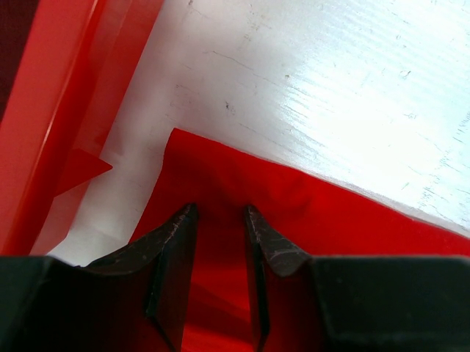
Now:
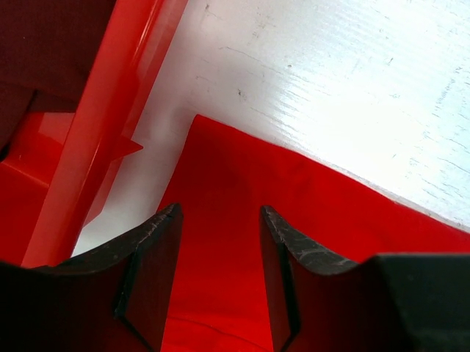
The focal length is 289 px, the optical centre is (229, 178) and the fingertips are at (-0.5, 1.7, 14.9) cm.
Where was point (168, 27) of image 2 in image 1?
[134, 20]
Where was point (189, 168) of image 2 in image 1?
[168, 190]
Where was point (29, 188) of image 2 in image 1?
out of view
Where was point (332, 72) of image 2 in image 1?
[337, 86]
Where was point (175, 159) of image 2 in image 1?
[152, 180]
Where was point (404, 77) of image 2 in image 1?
[422, 94]
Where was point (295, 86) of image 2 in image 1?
[293, 101]
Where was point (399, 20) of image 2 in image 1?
[420, 25]
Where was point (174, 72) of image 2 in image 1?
[150, 80]
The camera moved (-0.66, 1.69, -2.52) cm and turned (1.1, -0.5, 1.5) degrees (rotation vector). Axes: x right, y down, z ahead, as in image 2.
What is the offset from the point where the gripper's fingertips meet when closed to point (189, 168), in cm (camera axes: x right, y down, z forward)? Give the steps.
Match in image 1: (168, 190)
Lens distortion: small
With the camera's turn undone = (168, 190) rotated by (-1.1, 0.5, -1.5) degrees = (171, 197)
Parallax in y = 197 - 168 = 29 px
Pixels from centre = 197 - 178 = 19 px
Depth = (focal length * move down - pixels from centre * move ahead) / parallax = (289 * 1.69 - 19 * (-2.52)) / 29 = (488.41 - (-47.88)) / 29 = 536.29 / 29 = 18.5 cm
Right of the camera = (x - centre x) * depth / focal length = (189 - 229) * 18.5 / 289 = -2.6 cm
Down from the camera = (y - centre y) * depth / focal length = (168 - 178) * 18.5 / 289 = -0.6 cm
Offset = (right, down, depth) - fingertips = (-2.6, -0.6, 18.5) - (-0.5, 1.7, 14.9) = (-2.1, -2.3, 3.6) cm
Between the fingers? no
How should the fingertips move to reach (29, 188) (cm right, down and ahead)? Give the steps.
Match in image 1: out of view, so can't triangulate
Estimated depth: about 18.2 cm
Right of the camera: about -12.8 cm
Down from the camera: about 0.6 cm
Offset = (right, down, depth) - fingertips = (-12.8, 0.6, 18.2) - (-0.5, 1.7, 14.9) = (-12.3, -1.1, 3.3) cm
Between the fingers? no
